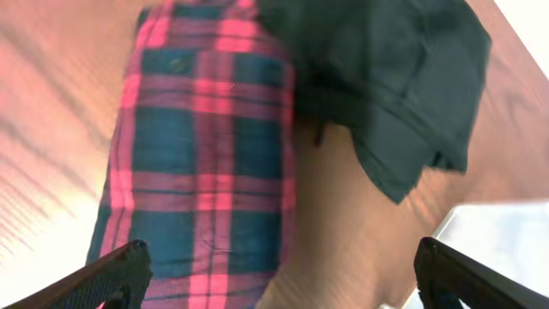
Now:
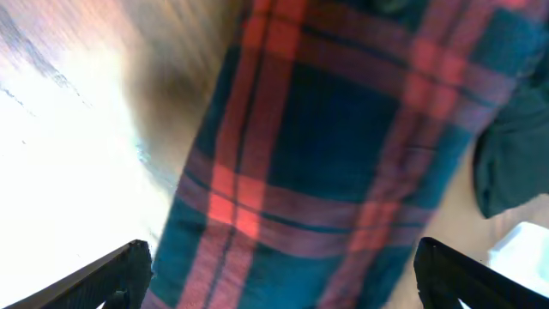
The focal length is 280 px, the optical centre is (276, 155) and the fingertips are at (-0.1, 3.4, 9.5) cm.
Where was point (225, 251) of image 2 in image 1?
[119, 221]
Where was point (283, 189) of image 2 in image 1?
[141, 172]
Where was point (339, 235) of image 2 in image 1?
[180, 196]
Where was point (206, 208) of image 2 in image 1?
[110, 200]
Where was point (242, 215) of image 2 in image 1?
[126, 196]
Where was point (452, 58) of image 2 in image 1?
[224, 83]
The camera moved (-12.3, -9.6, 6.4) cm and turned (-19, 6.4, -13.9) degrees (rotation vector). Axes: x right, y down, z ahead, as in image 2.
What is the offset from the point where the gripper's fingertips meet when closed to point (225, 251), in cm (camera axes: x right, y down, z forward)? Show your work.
Match in image 1: (119, 221)
Lens distortion: small
With the camera's turn undone = (119, 221) rotated by (19, -6.4, 13.9) degrees = (74, 83)
Disparity in y = 83 - 251 = -168 px
Pixels from centre = 83 - 155 = -72 px
Depth = (focal length * move down - pixels from centre * move ahead) / disparity = (280 * (-9.6) - (-72) * 6.4) / (-168) = (-2688 - (-460.8)) / (-168) = -2227.2 / (-168) = 13.3 cm
Right of the camera = (x - centre x) * depth / focal length = (225 - 276) * 13.3 / 280 = -2.4 cm
Down from the camera = (y - centre y) * depth / focal length = (251 - 155) * 13.3 / 280 = 4.6 cm
From the fingertips = (right, down, depth) - fingertips = (-2.4, 4.6, 13.3) - (-0.1, 3.4, 9.5) = (-2.3, 1.2, 3.8) cm
Is that point where the fingertips would close? no
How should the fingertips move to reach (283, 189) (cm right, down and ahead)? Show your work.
Match in image 1: (141, 172)
Lens distortion: small
With the camera's turn undone = (141, 172) rotated by (19, -6.4, 13.9) degrees = (103, 34)
Disparity in x = 103 - 283 = -180 px
Pixels from centre = 103 - 276 = -173 px
Depth = (focal length * move right - pixels from centre * move ahead) / disparity = (280 * (-12.3) - (-173) * 6.4) / (-180) = (-3444 - (-1107.2)) / (-180) = -2336.8 / (-180) = 13.0 cm
Right of the camera = (x - centre x) * depth / focal length = (283 - 276) * 13.0 / 280 = 0.3 cm
Down from the camera = (y - centre y) * depth / focal length = (189 - 155) * 13.0 / 280 = 1.6 cm
From the fingertips = (right, down, depth) - fingertips = (0.3, 1.6, 13.0) - (-0.1, 3.4, 9.5) = (0.4, -1.8, 3.5) cm
Is that point where the fingertips would close? no
